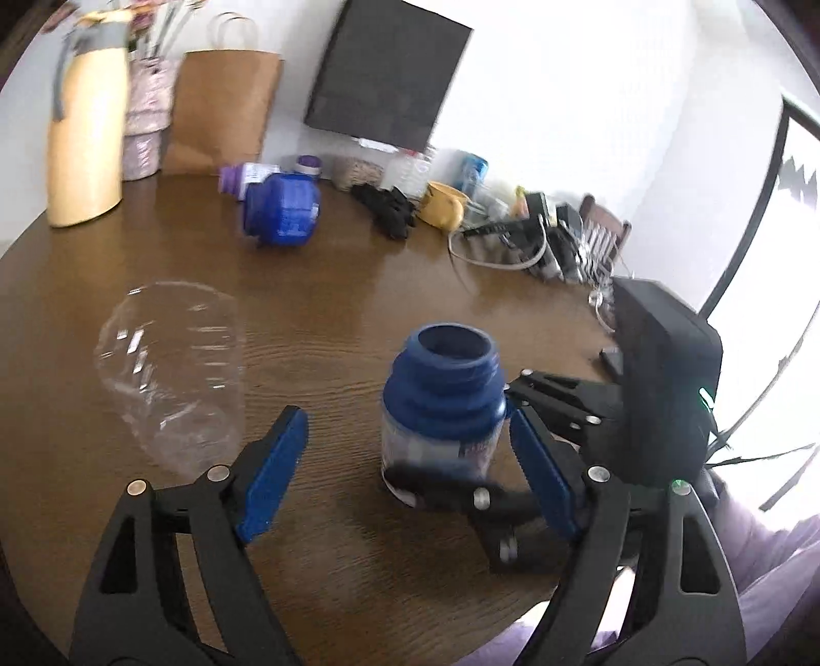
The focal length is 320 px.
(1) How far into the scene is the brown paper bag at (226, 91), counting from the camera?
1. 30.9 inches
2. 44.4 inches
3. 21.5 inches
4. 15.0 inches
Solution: 4
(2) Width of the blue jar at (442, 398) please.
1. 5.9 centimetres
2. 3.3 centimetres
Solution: 1
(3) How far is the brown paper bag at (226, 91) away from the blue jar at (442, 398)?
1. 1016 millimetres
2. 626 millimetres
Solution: 2
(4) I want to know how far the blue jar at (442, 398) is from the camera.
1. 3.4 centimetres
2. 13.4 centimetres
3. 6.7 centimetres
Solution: 2
